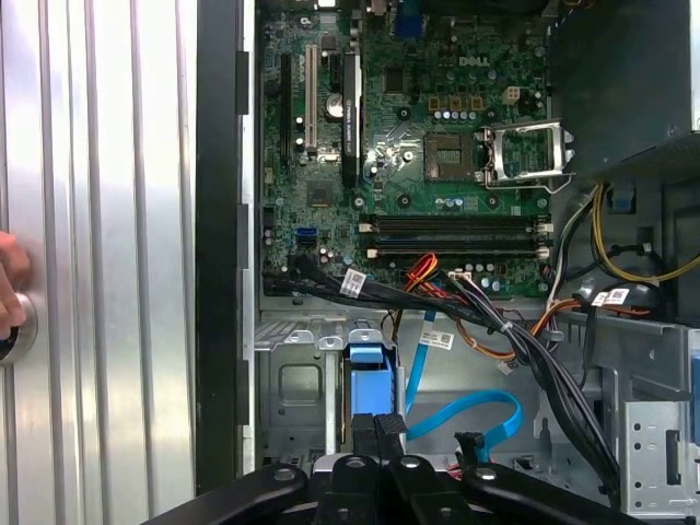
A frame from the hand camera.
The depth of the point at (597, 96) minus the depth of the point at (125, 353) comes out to -0.063 meters.
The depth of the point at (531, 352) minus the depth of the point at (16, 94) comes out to -0.077 meters.
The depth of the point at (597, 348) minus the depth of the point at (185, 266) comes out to -0.081 meters.
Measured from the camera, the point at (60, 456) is 0.375 meters away.
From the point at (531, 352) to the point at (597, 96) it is 0.194 meters.
